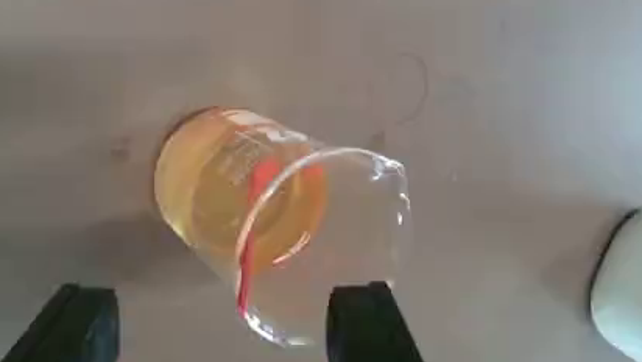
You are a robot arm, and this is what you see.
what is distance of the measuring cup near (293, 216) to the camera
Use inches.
11.1 in.
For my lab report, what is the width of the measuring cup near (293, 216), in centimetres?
7.1 cm.
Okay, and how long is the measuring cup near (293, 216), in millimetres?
111 mm.
